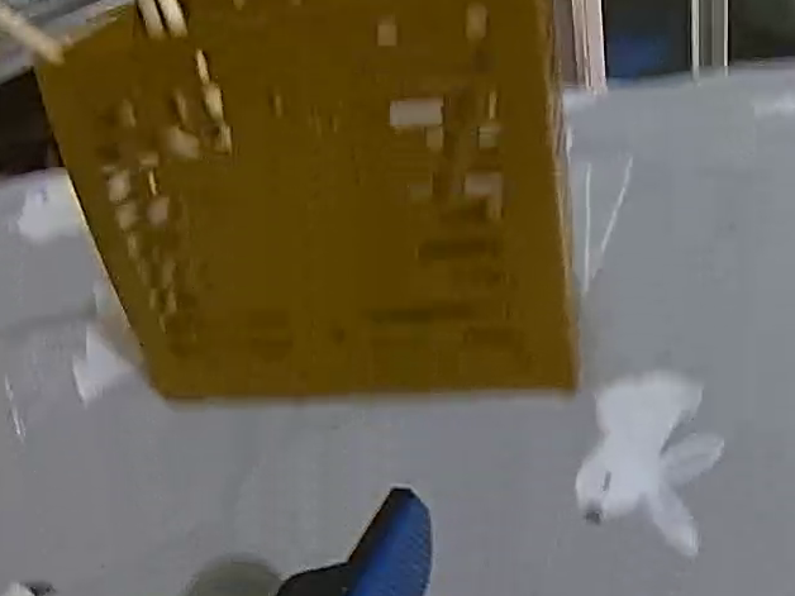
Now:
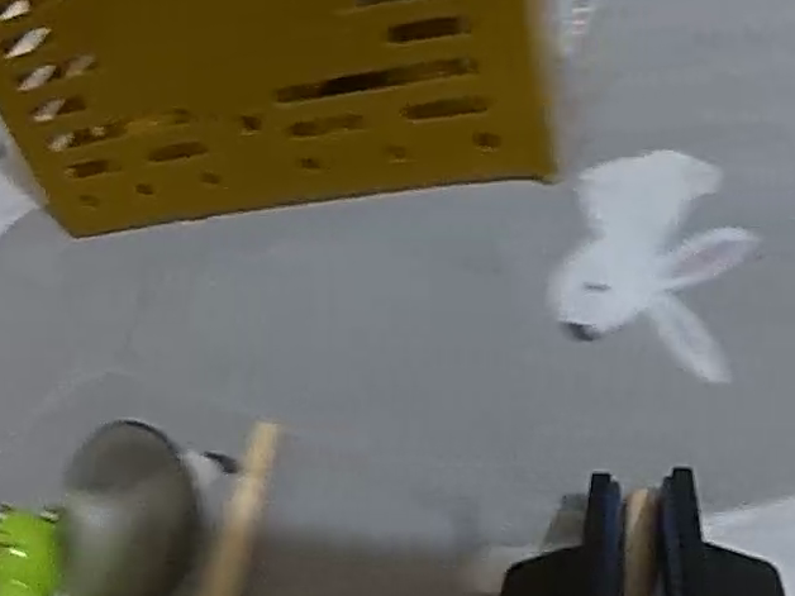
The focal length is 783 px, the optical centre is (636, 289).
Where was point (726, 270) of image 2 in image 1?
[704, 468]
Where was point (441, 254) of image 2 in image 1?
[486, 450]
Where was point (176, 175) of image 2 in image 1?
[268, 367]
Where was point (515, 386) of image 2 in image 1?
[545, 552]
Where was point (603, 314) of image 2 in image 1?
[611, 503]
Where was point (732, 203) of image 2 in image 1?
[710, 413]
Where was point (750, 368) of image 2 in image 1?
[717, 544]
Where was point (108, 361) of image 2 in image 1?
[209, 510]
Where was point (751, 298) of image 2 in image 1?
[722, 491]
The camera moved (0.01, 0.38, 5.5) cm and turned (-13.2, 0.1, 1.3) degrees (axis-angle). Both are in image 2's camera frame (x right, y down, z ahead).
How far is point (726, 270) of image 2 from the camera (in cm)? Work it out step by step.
Same point in image 1: (704, 468)
Lens distortion: small
With the camera's turn undone = (704, 468) rotated by (13.2, -0.1, -1.3) degrees = (703, 283)
Shift in x = 703 - 726 = -23 px
Pixels from centre = 703 - 636 = 67 px
Depth = (focal length · move right - pixels from centre · move ahead) / shift = (783 · 0.01 - 67 · 5.5) / (-23) = (7.83 - 368.5) / (-23) = -360.67 / (-23) = 15.7 cm
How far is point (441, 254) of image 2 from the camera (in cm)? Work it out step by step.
Same point in image 1: (486, 450)
Lens distortion: small
With the camera's turn undone = (486, 450) rotated by (13.2, -0.1, -1.3) degrees = (489, 271)
Shift in x = 489 - 441 = 48 px
Pixels from centre = 489 - 636 = -147 px
Depth = (focal length · move right - pixels from centre · move ahead) / shift = (783 · 0.01 - (-147) · 5.5) / 48 = (7.83 - (-808.5)) / 48 = 816.33 / 48 = 17.0 cm
